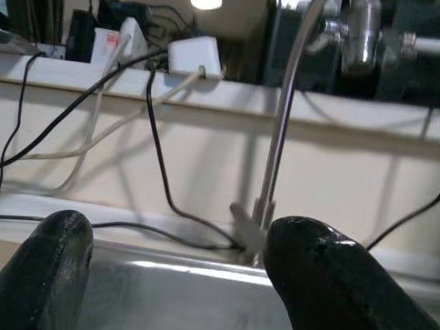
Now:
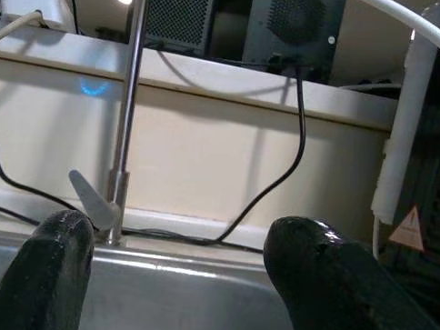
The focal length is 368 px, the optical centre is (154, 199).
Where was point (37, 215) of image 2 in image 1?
[186, 235]
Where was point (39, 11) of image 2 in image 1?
[203, 66]
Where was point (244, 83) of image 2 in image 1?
[384, 117]
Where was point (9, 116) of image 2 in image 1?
[164, 151]
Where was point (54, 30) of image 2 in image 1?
[210, 79]
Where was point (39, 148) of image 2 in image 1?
[188, 178]
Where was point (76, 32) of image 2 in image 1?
[225, 77]
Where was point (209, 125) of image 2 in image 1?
[344, 156]
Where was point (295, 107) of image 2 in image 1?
[436, 138]
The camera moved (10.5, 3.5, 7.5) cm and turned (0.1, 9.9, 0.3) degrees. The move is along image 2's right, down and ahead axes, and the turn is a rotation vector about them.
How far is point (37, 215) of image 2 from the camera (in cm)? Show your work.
Match in image 1: (186, 235)
Lens distortion: small
Corrected for the turn = (186, 235) rotated by (-0.1, -9.9, -0.3) degrees = (122, 236)
Parallax in x = 122 - 37 = 85 px
Pixels from centre = 122 - 154 = -32 px
Depth = (focal length * move right - pixels from centre * move ahead) / parallax = (368 * 10.5 - (-32) * 7.5) / 85 = (3864 - (-240)) / 85 = 4104 / 85 = 48.3 cm
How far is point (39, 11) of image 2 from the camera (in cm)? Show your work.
Match in image 1: (203, 66)
Lens distortion: small
Corrected for the turn = (203, 66) rotated by (-0.1, -9.9, -0.3) degrees = (138, 68)
Parallax in x = 138 - 39 = 99 px
Pixels from centre = 138 - 154 = -16 px
Depth = (focal length * move right - pixels from centre * move ahead) / parallax = (368 * 10.5 - (-16) * 7.5) / 99 = (3864 - (-120)) / 99 = 3984 / 99 = 40.2 cm
